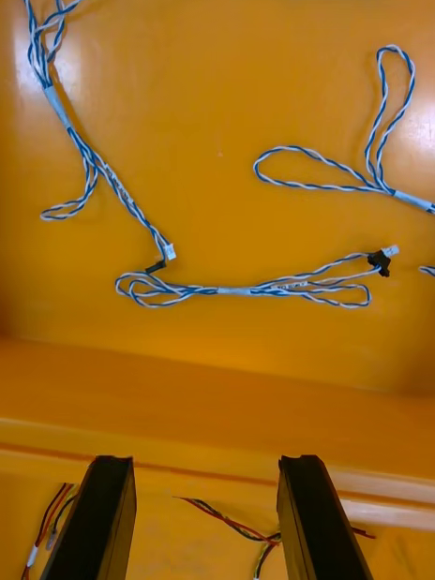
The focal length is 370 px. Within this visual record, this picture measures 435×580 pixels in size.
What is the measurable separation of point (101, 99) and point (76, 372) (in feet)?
0.48

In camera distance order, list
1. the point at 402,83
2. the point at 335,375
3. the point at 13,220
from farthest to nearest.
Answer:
the point at 335,375, the point at 13,220, the point at 402,83

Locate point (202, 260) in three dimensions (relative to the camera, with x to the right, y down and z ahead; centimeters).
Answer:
(-0.8, -1.7, 20.8)

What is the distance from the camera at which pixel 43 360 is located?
21.2 centimetres

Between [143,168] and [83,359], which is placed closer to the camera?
[143,168]

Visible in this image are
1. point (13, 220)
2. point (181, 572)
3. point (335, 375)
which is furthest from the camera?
point (181, 572)

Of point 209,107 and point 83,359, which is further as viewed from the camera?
point 83,359

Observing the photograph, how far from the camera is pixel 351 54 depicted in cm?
17.3

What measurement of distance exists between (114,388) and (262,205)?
0.415 ft

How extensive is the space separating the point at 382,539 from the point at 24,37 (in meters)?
0.39

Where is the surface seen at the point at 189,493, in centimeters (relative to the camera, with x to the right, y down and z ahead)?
(-1.4, 10.1, 18.2)

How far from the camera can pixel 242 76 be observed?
0.18 m

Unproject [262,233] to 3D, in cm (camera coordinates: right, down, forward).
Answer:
(2.4, -3.1, 20.2)

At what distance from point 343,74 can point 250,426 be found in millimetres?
178

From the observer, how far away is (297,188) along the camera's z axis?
0.636ft

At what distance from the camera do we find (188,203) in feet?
0.65

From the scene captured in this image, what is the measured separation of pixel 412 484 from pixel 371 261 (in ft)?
0.36

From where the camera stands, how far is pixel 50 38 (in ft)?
0.56

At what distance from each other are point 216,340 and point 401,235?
120 millimetres

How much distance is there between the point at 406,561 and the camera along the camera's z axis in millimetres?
253

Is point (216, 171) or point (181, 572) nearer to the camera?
point (216, 171)

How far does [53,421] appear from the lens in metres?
0.17

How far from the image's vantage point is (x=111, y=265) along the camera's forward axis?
21.0 cm
